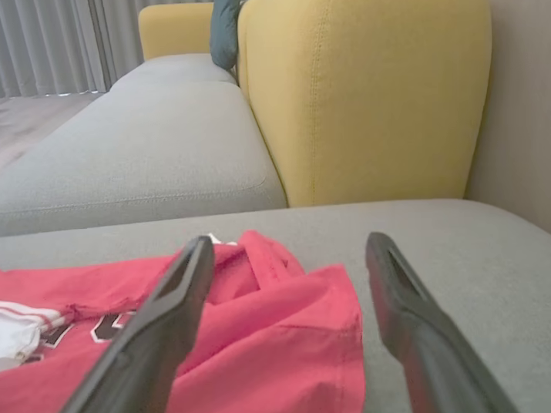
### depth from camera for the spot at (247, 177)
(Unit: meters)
0.711 m.

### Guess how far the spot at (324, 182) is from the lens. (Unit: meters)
0.627 m.

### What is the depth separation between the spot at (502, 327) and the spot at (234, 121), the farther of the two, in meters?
0.715 m.

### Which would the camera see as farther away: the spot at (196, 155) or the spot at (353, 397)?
The spot at (196, 155).

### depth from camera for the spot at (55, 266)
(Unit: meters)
0.386 m.

